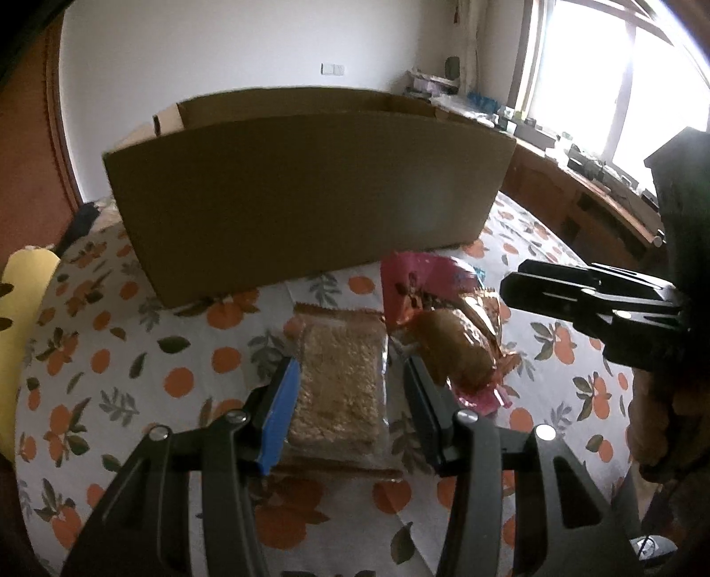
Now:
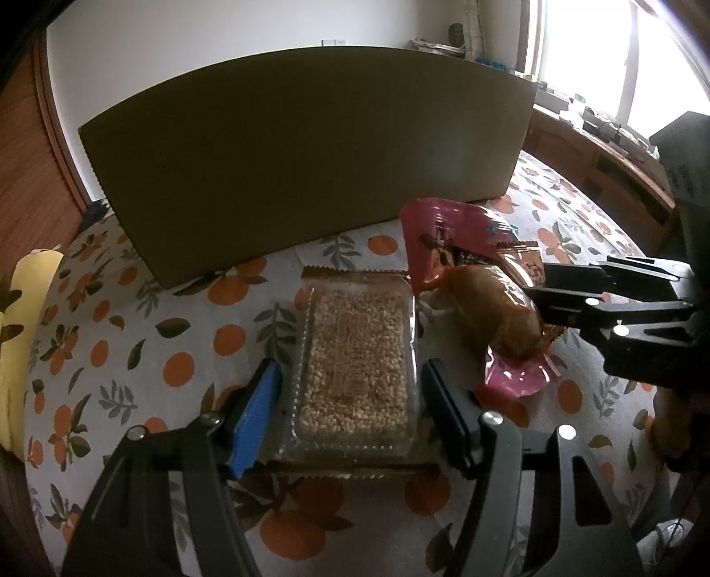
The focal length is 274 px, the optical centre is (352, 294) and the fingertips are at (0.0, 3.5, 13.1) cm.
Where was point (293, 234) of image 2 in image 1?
[285, 270]
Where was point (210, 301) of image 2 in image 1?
[209, 323]
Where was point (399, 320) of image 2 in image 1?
[373, 353]
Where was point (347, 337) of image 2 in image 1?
[331, 365]
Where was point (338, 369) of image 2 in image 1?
[323, 390]
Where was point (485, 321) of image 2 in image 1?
[446, 356]
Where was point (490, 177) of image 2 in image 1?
[464, 226]
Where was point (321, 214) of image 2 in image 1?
[311, 255]
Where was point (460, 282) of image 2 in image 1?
[427, 323]
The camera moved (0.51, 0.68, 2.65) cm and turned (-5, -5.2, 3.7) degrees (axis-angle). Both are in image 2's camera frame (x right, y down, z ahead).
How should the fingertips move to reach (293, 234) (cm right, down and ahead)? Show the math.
Match in image 1: (285, 270)
Lens distortion: too large to triangulate
Estimated depth: about 17.0 cm
Right of the camera: about -3.8 cm
Down from the camera: about -3.9 cm
From the fingertips = (right, down, depth) - fingertips = (-3.8, -3.9, 17.0) - (0.0, 3.5, 13.1) = (-3.8, -7.4, 3.9) cm
Between the fingers? no
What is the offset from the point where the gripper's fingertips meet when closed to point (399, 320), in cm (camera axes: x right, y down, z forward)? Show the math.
Match in image 1: (373, 353)
Lens distortion: small
Without the rotation = (373, 353) rotated by (5, 5.2, -3.7) degrees = (401, 327)
Shift in y = 327 - 320 = 7 px, too small to triangulate
Estimated depth: about 12.0 cm
Right of the camera = (x - centre x) * depth / focal length = (399 - 352) * 12.0 / 274 = 2.1 cm
Down from the camera = (y - centre y) * depth / focal length = (320 - 294) * 12.0 / 274 = 1.1 cm
From the fingertips = (right, down, depth) - fingertips = (2.1, 1.1, 12.0) - (0.0, 3.5, 13.1) = (2.1, -2.4, -1.1) cm
Between the fingers? no
